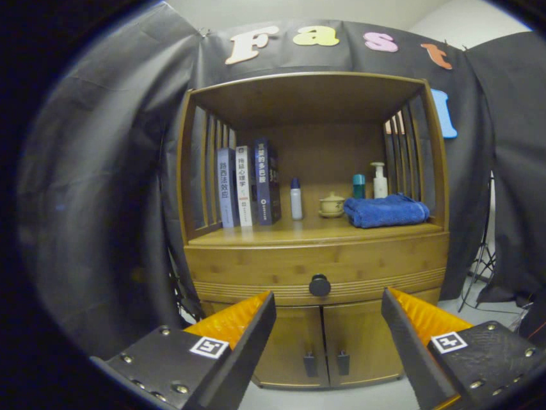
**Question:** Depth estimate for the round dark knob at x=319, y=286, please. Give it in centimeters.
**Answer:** The range from the camera to the round dark knob at x=319, y=286 is 31.4 cm.

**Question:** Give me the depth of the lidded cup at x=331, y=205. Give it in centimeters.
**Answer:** Looking through the camera, the lidded cup at x=331, y=205 is about 59.2 cm away.

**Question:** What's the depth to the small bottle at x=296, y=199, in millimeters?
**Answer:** The distance between the lens and the small bottle at x=296, y=199 is 624 mm.

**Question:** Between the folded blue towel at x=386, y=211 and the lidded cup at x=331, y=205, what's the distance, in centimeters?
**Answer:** The Euclidean distance from the folded blue towel at x=386, y=211 to the lidded cup at x=331, y=205 measures 21.3 cm.

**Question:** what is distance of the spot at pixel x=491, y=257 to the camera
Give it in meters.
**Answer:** The range from the camera to the spot at pixel x=491, y=257 is 0.692 m.

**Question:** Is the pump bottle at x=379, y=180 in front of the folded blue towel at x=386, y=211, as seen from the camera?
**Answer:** No.

